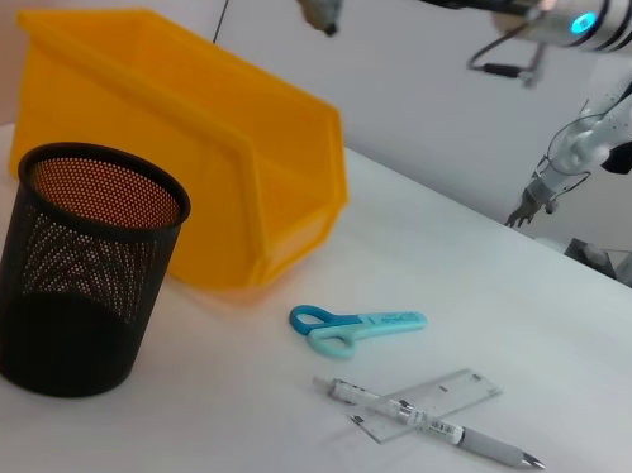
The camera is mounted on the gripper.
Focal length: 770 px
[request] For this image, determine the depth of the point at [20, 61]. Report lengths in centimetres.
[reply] 60.3 cm.
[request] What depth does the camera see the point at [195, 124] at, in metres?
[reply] Maybe 0.462 m.
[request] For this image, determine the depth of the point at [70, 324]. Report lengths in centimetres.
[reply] The depth is 37.0 cm.
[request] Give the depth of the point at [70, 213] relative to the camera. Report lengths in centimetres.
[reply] Close to 33.7 cm.
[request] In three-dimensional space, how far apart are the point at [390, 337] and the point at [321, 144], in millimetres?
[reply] It comes to 150 mm.
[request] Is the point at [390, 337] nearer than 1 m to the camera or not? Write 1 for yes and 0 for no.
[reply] 1
